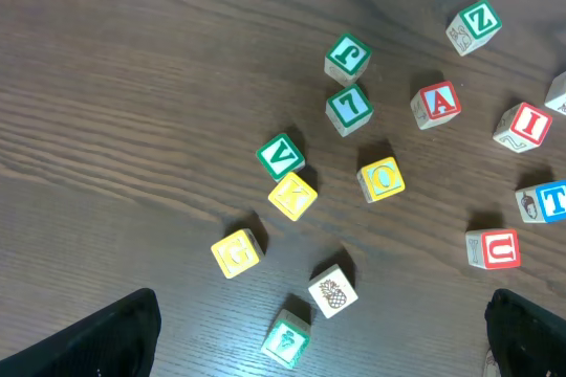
<question>From the camera's view, which of left or right makes the statement 'the red-framed cube seen at x=435, y=103 lies to the ___ of the yellow cube seen at x=292, y=195' true? Return JSON.</question>
<answer>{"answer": "right"}</answer>
<question>Discarding the one that sits higher in the picture, which of the red-framed cube seen at x=435, y=103 or the yellow cube seen at x=292, y=195 is kept? Return JSON.</question>
<answer>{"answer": "the yellow cube"}</answer>
<question>If this photo were turned upside down, which would then appear higher in it: the yellow cube seen at x=292, y=195 or the red-framed cube seen at x=435, y=103? Return JSON.</question>
<answer>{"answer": "the yellow cube"}</answer>
<question>In a horizontally flipped copy of this photo, is the red-framed cube seen at x=435, y=103 to the right or left of the yellow cube seen at x=292, y=195? Return JSON.</question>
<answer>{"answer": "left"}</answer>
